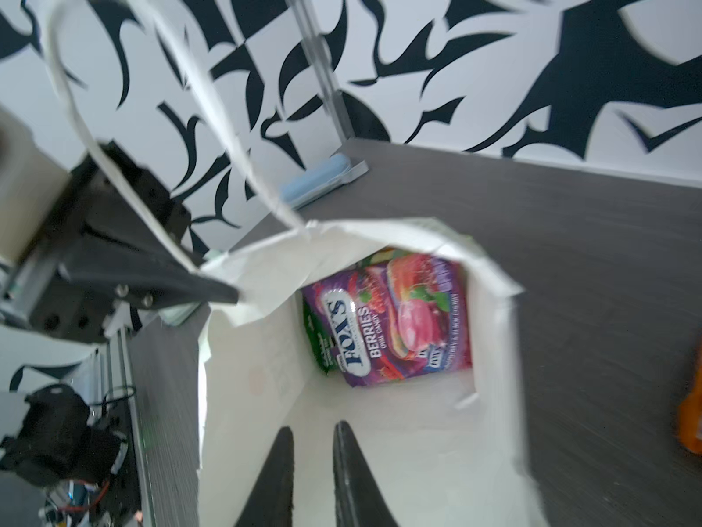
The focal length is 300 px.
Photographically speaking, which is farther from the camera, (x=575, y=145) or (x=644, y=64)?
(x=575, y=145)

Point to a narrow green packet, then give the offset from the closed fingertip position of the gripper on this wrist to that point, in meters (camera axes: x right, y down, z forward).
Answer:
(316, 341), offset (-0.028, 0.029, 0.226)

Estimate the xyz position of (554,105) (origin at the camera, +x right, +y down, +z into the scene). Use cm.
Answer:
(28.6, -21.2, 46.1)

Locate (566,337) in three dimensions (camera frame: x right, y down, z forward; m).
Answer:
(0.214, 0.070, 0.325)

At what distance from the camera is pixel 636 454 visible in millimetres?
257

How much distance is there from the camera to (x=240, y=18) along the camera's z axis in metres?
0.581

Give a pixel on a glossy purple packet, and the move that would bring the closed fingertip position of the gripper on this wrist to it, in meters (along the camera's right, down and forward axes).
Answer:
(404, 319), offset (0.058, -0.004, 0.174)

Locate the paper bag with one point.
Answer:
(248, 365)

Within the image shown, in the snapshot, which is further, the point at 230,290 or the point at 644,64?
the point at 644,64

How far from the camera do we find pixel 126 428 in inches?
16.91

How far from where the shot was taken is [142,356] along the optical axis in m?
0.533

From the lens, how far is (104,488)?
368 millimetres

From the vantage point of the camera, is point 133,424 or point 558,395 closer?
point 558,395

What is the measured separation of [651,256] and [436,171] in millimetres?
309

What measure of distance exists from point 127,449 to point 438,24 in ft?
2.601

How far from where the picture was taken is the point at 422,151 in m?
0.633

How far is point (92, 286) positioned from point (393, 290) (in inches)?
8.20

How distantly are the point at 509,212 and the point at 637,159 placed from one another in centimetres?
16.1

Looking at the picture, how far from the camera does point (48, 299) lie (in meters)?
0.125

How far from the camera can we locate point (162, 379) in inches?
18.75
